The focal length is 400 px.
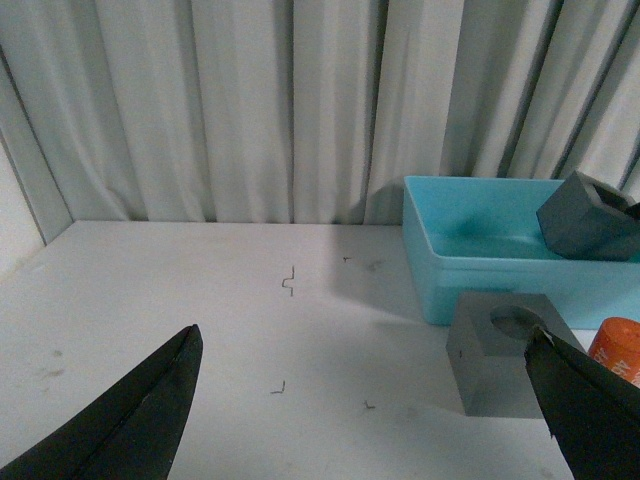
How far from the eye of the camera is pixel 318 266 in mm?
584

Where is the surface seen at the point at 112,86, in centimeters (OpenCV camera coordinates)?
(-29.7, -23.0, 56.8)

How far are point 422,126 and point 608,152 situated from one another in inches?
11.80

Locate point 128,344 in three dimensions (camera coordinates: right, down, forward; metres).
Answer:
(-0.218, 0.112, 0.451)

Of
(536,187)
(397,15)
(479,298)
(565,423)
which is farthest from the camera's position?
(536,187)

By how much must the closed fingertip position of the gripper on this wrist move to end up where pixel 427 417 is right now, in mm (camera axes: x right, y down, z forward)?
(92, 139, 271)

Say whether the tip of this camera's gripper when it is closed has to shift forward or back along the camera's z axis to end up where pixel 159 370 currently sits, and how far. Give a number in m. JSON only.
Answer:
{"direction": "back", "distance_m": 0.022}

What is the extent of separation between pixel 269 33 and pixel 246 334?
0.386 m

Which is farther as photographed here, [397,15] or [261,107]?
[261,107]

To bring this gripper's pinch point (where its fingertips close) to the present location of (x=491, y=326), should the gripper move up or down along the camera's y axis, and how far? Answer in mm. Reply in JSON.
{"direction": "down", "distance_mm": 52}

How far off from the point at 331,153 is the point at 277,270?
197 mm

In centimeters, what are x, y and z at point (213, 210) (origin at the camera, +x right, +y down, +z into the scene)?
(-18.3, -6.2, 68.9)

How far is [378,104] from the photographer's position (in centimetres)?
56.6

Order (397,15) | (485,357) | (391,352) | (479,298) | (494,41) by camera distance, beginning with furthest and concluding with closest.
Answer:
1. (494,41)
2. (397,15)
3. (391,352)
4. (479,298)
5. (485,357)

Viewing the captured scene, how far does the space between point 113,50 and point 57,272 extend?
1.040 feet

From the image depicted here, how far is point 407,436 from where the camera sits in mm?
357

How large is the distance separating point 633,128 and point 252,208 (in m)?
0.596

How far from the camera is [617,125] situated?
582 millimetres

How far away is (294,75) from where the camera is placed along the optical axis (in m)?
0.546

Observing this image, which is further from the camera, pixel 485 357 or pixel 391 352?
pixel 391 352

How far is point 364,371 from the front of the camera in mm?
421

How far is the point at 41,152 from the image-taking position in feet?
2.010

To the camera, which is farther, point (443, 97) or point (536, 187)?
point (536, 187)

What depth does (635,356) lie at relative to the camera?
34.0 cm

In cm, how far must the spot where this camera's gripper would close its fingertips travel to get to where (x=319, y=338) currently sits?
37.1

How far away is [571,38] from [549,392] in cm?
59.6

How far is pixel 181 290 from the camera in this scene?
21.07 inches
